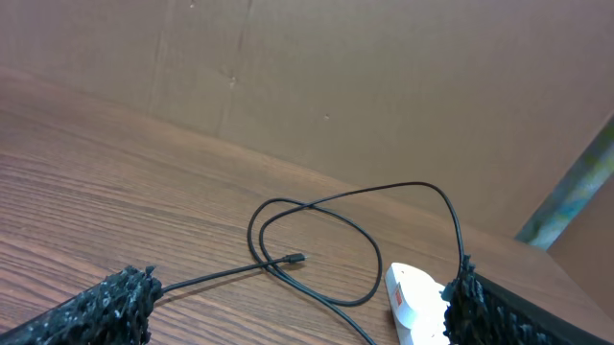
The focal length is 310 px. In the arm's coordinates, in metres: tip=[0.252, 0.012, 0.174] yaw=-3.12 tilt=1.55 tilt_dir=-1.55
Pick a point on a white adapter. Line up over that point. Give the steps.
White adapter: pixel (418, 306)
Going straight down, the gripper lands: below the picture
Error right in the picture ≈ 0.164 m
Error up in the picture ≈ 0.150 m
Picture right, in the arm's axes = (cos(yaw), sin(yaw)) = (cos(-3.12), sin(-3.12)) = (-1.000, -0.022)
Picture up, in the arm's axes = (-sin(yaw), cos(yaw)) = (0.022, -1.000)
Move = error right × picture right + error up × picture up = 0.164 × (-1.000, -0.022) + 0.150 × (0.022, -1.000) = (-0.161, -0.154) m
Target = tip + move = (0.252, 0.012) + (-0.161, -0.154) = (0.091, -0.142) m
Distance to move = √((-0.161)² + (-0.154)²) = 0.223 m
Lined up before moving (within 0.02 m)? 0.223 ≥ 0.02, so no
